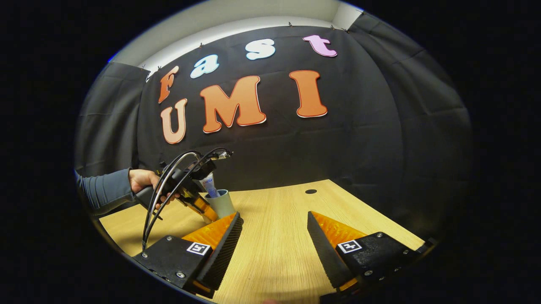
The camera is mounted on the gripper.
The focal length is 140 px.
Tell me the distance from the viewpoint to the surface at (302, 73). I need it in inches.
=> 22
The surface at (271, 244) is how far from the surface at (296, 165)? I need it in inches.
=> 18
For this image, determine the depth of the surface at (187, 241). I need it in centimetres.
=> 7
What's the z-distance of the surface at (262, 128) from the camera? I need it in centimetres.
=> 64
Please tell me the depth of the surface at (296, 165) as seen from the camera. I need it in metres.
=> 0.66
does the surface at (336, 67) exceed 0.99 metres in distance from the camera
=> No.
